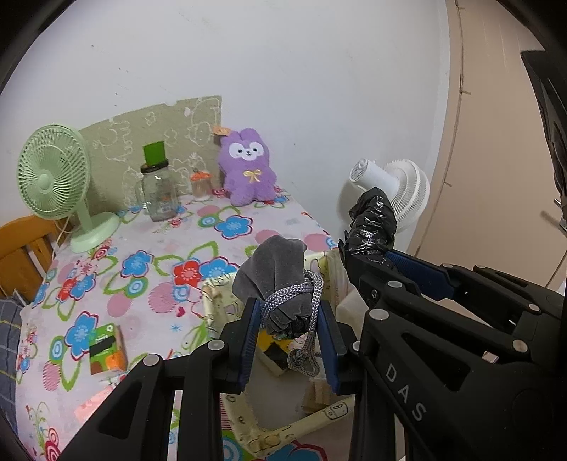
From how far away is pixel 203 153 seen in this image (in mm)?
548

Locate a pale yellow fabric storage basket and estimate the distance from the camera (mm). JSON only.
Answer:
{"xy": [220, 294], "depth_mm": 203}

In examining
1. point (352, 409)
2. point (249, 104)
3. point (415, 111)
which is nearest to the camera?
point (352, 409)

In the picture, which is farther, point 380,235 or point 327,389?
point 327,389

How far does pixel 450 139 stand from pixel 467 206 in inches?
13.60

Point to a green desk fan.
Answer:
(53, 177)

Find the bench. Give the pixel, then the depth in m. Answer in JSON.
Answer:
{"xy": [117, 283], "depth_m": 0.302}

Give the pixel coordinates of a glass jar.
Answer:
(159, 191)

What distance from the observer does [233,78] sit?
44.9 centimetres

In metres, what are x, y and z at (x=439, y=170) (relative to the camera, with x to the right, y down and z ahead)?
(0.804, -0.406, 0.884)

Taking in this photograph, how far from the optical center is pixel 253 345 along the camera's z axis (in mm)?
86

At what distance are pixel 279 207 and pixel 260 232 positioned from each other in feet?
0.395

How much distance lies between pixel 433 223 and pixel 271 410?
1213 mm

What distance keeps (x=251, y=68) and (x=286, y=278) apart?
61.5 cm

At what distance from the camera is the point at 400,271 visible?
0.125 m

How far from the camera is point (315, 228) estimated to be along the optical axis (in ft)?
1.511

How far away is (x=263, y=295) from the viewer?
0.121m

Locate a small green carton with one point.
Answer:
(106,349)

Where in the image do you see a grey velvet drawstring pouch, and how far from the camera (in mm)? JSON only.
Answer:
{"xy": [274, 269], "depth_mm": 120}

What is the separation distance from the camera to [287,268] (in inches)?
4.77

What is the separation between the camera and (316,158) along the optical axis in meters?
0.702

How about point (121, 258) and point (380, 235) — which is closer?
point (380, 235)

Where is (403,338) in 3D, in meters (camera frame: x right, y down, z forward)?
(0.037, 0.028, 0.057)
